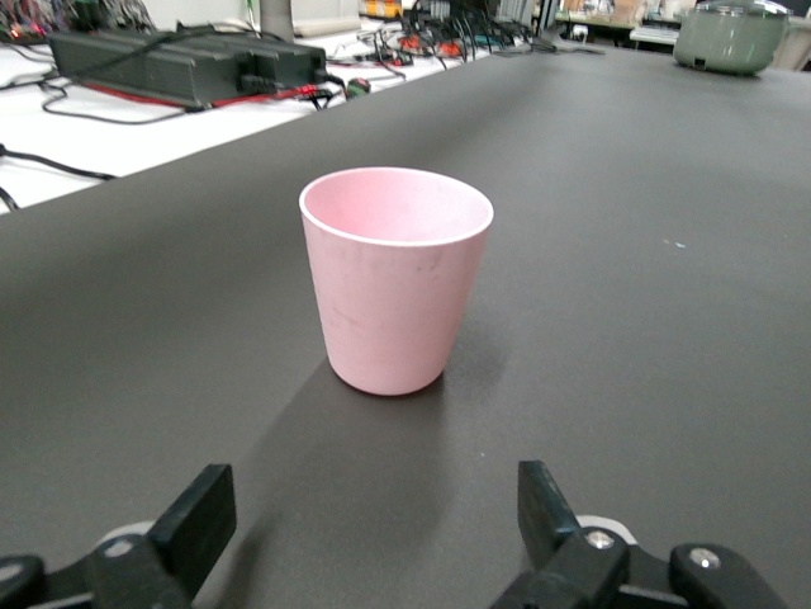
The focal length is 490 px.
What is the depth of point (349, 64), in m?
0.96
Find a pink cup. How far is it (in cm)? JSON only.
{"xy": [403, 303], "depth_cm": 18.2}
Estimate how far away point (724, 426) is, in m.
0.22
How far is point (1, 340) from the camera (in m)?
0.23
